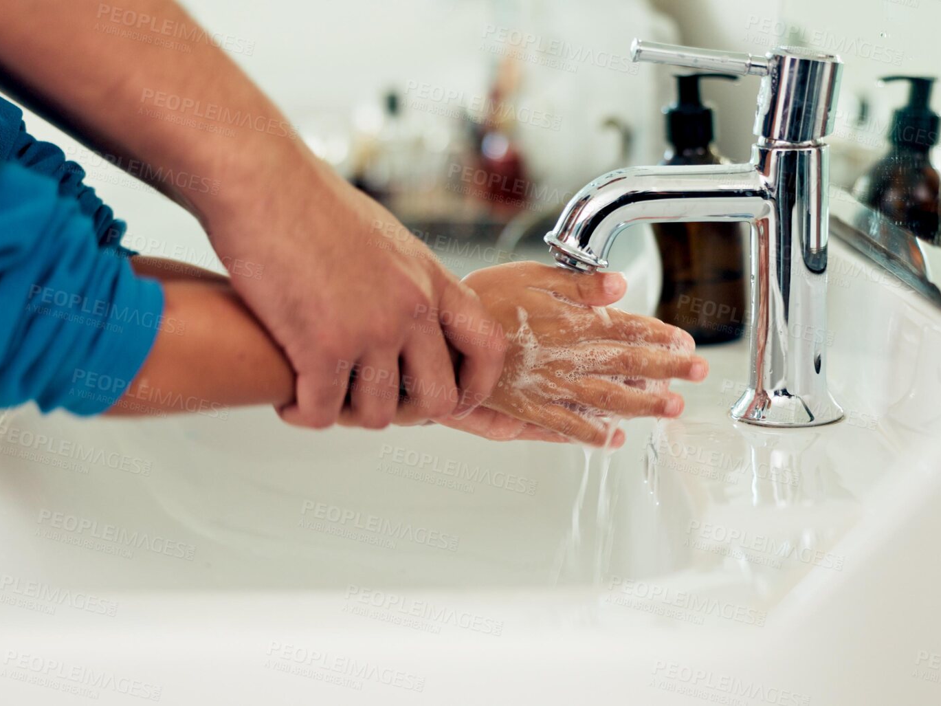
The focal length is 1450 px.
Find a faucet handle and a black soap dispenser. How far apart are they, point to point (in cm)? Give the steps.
Faucet handle: at (779, 90), depth: about 67.1 cm
Black soap dispenser: at (699, 243), depth: about 91.0 cm
Offset across the image: about 5.3 cm
Depth offset = 91.0 - 67.1 = 23.9 cm
Straight-line distance = sqrt(offset across the image^2 + depth offset^2) = sqrt(5.3^2 + 23.9^2) = 24.5 cm
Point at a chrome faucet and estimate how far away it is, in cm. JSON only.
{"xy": [750, 201], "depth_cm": 68.2}
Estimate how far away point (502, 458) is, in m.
0.91
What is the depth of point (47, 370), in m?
0.59
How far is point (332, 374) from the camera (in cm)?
65.9
